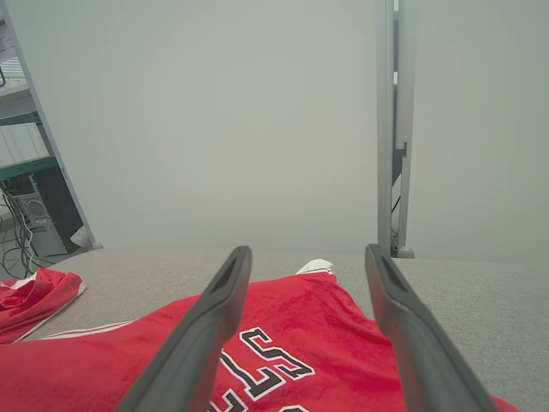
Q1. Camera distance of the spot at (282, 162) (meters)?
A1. 0.686 m

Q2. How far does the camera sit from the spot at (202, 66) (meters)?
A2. 0.678 m

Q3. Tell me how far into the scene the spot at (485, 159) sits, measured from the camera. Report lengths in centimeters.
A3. 53.3 cm

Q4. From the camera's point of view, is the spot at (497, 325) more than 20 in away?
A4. no

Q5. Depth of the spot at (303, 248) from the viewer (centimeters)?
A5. 73.6 cm

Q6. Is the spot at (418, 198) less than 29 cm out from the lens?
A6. no

